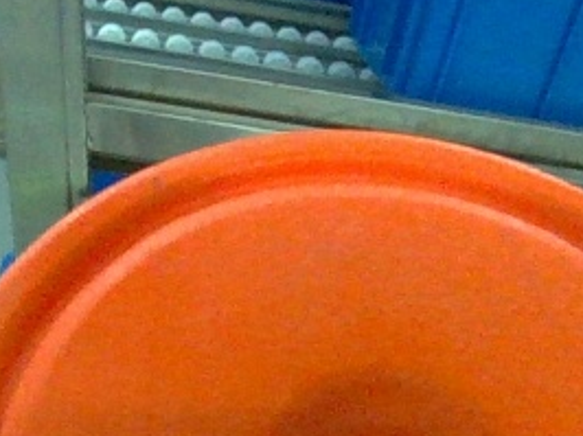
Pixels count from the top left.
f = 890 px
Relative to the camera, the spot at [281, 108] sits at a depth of 0.789 meters.
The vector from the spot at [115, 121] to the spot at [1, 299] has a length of 0.665 meters.
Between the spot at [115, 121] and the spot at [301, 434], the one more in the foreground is the spot at [301, 434].
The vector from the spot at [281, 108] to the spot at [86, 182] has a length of 0.183 meters.
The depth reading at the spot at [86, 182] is 0.728 meters.
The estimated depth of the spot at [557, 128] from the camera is 0.826 meters.
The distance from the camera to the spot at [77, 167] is 0.719 meters.
